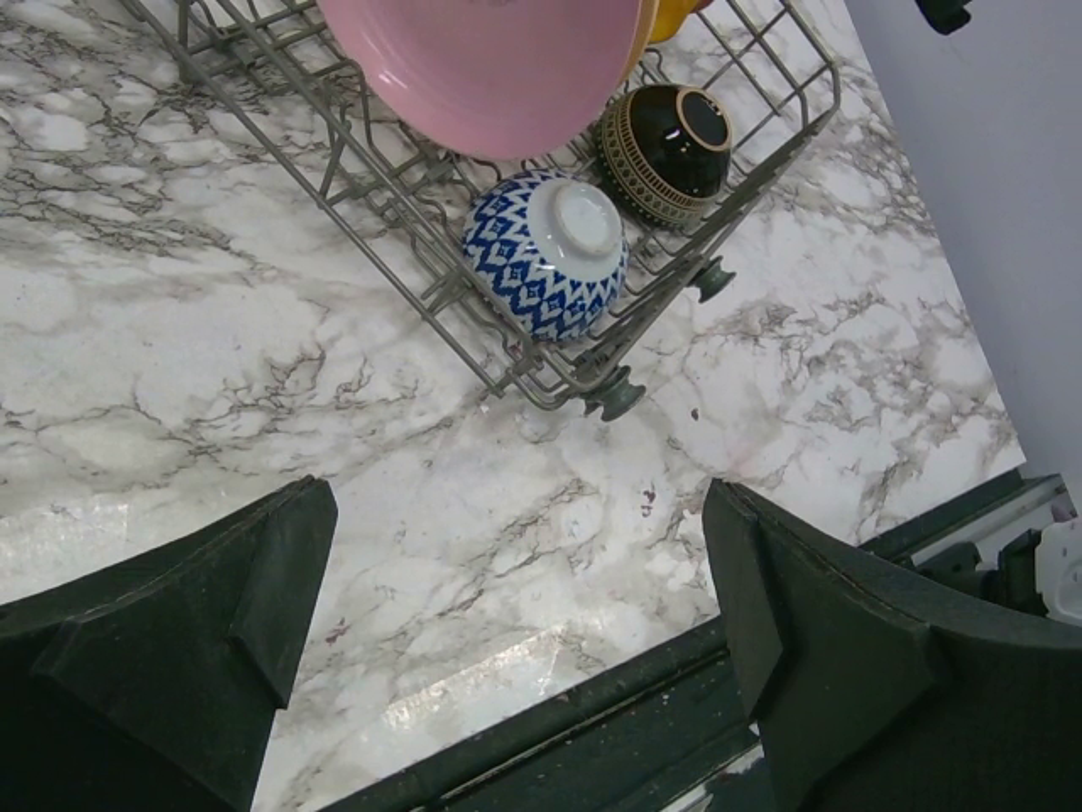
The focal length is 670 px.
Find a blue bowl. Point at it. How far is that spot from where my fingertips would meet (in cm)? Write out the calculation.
Where the fingertips would meet: pixel (516, 498), depth ≈ 14.9 cm
Blue bowl: pixel (543, 237), depth ≈ 39.2 cm
Ahead = object depth - fingertip depth = 39.2 - 14.9 = 24.3 cm
Right of the fingertips ≈ 0.5 cm
Down from the fingertips ≈ -12.3 cm
Straight-line distance = √(ahead² + right² + down²) = √(24.3² + 0.5² + (-12.3)²) = 27.2 cm
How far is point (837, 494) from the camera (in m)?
0.555
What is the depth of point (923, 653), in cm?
6.7
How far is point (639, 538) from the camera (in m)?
0.446
